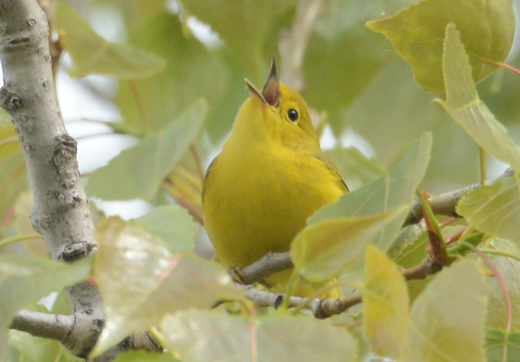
1. Work out how far the brown twig @ (445,202) is from the camera's viewpoint.
(1) 42.7 centimeters
(2) 11.8 centimeters
(3) 22.5 centimeters
(1)
2. Estimate the distance from the camera to the knot on branch @ (64,153).
(1) 20.7 centimeters
(2) 41.2 centimeters
(2)
3. Let's figure out how wide the knot on branch @ (64,153) is. (Unit: centimetres)
0.8 centimeters
4. How broad is the brown twig @ (445,202)? (Unit: centimetres)
0.9 centimeters
5. Determine the length of the knot on branch @ (64,153). (Unit: centimetres)
1.5 centimeters
